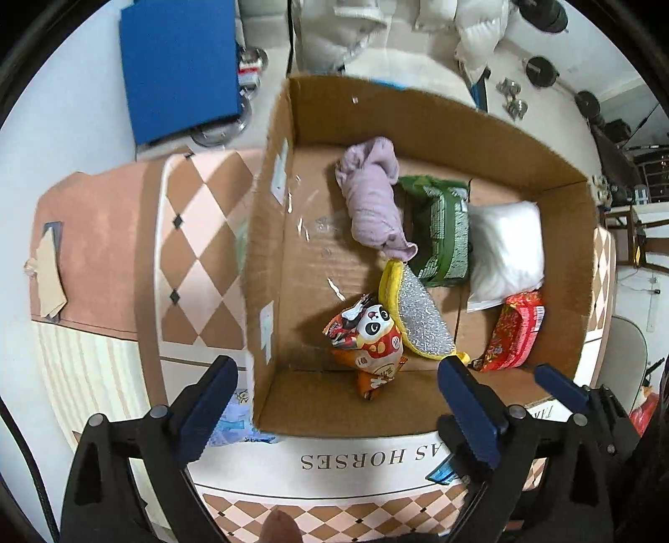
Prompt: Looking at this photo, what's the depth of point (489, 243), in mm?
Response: 223 mm

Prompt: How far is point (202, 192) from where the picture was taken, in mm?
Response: 232 mm

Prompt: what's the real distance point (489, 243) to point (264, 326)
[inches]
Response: 9 in

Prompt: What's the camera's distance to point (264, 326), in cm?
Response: 18 cm

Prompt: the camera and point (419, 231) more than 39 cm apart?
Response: no

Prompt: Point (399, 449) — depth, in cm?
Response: 31 cm

